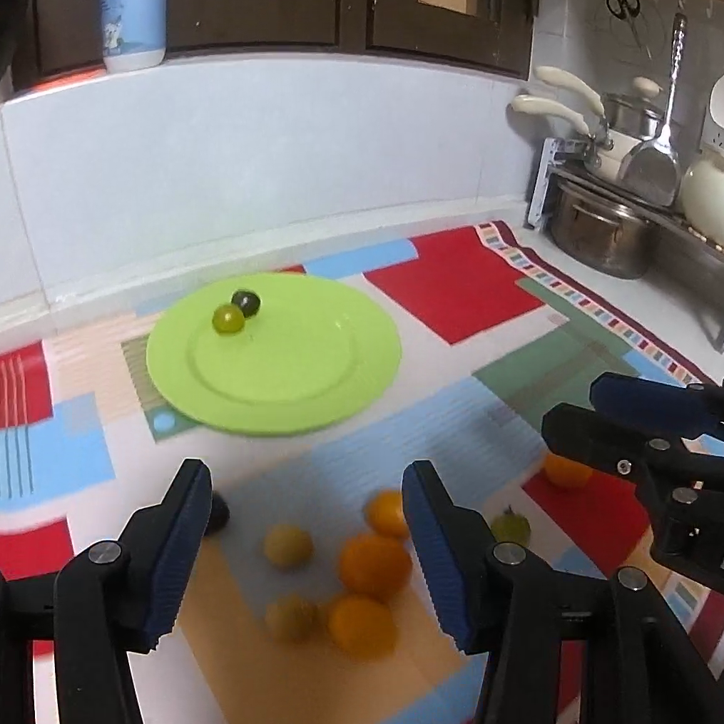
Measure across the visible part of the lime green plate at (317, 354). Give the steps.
Real span ≈ 21.6 cm
Edge pixels: (147, 353), (400, 353)
Apparent span = 400 - 147 = 253 px
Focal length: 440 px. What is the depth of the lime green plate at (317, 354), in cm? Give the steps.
Depth = focal length * real span / apparent span = 440 * 21.6 / 253 = 37.6 cm
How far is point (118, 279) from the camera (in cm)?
40.7
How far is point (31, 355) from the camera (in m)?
0.36
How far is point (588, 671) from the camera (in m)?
0.05
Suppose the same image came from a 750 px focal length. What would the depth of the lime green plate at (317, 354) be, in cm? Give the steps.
Depth = focal length * real span / apparent span = 750 * 21.6 / 253 = 64.0 cm
